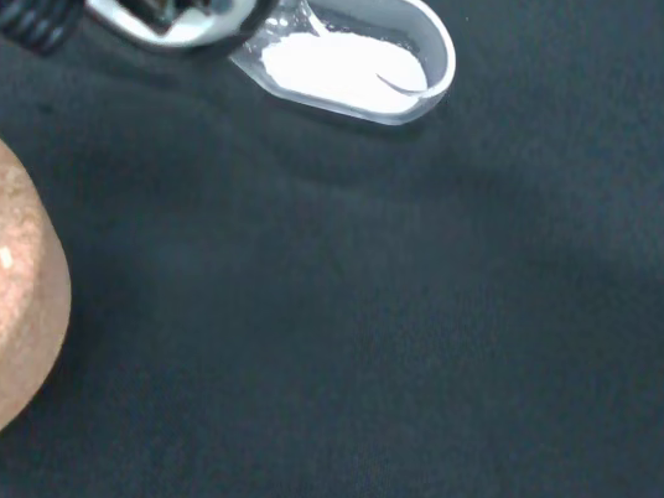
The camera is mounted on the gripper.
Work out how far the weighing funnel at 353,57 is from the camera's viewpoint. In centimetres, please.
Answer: 21.4 centimeters
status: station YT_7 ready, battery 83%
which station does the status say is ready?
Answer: YT_7
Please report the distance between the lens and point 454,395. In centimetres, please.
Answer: 18.2 centimeters
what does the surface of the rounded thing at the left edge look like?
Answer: It's pinkish-tan with a fine speckled, mottled texture.
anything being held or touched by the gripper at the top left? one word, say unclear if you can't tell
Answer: Unclear
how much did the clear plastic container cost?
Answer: Can't tell from the photo
